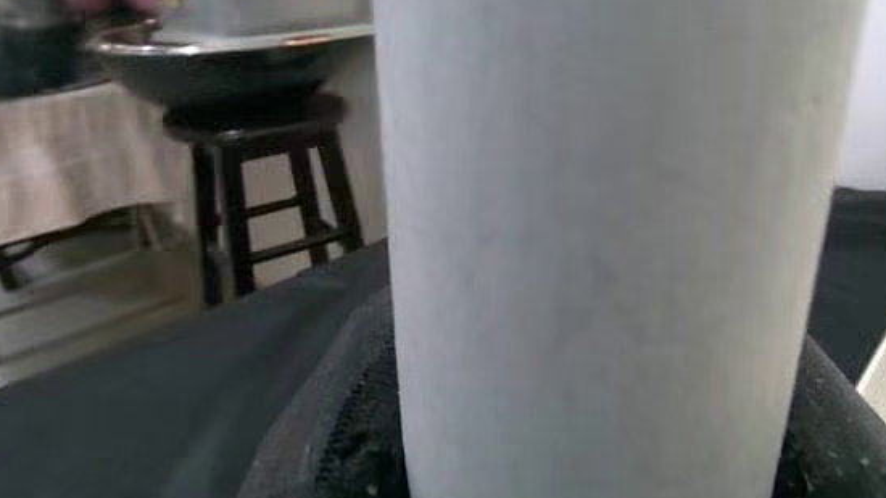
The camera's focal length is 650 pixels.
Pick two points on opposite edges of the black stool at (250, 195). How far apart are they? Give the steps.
True size: about 21.5 cm
Opposite edges: (196, 207), (347, 174)
Size in pixels = sqrt((347 - 196)^2 + (207 - 174)^2) = 155 px
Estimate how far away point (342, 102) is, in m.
0.879
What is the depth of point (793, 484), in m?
0.061
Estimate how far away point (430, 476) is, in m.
0.057
